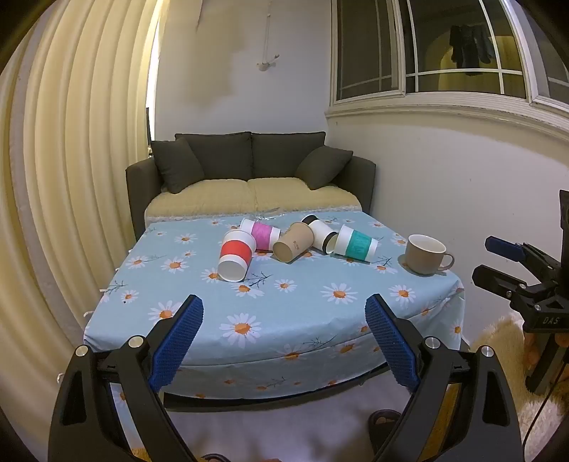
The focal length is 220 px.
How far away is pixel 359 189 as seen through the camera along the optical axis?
1184 mm

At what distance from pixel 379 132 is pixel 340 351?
114.4 centimetres

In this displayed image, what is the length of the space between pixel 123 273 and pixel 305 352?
0.41m

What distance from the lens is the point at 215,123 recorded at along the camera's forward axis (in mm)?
1425

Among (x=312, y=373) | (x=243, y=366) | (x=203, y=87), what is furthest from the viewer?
(x=203, y=87)

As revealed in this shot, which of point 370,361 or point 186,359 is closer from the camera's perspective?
point 186,359

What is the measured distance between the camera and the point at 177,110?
1.31 m

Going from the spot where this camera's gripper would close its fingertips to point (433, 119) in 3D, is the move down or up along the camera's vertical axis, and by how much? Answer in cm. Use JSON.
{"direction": "up", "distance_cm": 53.6}

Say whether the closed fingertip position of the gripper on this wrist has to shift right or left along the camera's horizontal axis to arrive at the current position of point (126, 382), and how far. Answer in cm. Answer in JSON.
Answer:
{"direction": "left", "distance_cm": 5.2}

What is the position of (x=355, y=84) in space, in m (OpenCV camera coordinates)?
(0.474, -1.036, 1.166)

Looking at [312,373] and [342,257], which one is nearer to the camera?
[312,373]

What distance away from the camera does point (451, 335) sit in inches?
15.83

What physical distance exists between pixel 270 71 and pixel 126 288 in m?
1.71

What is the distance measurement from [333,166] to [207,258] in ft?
3.24

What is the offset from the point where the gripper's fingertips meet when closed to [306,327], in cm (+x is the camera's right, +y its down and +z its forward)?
(3.2, 10.2, 18.3)

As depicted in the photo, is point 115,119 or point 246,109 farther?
point 246,109

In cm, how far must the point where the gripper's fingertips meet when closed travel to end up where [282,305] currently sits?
23.5

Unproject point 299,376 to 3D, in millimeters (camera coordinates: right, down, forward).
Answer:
(26, 266, 360)

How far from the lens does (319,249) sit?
523 millimetres

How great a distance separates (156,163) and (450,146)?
140.0 cm

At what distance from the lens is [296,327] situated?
0.31m

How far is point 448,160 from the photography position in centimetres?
65.5

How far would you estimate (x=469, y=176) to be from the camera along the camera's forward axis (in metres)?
0.57

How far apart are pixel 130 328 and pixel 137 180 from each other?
0.85 m

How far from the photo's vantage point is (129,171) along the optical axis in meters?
0.81

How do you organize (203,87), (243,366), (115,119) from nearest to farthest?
(243,366) → (115,119) → (203,87)

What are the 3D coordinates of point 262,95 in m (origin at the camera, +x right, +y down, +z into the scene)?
(-0.173, -1.082, 1.410)
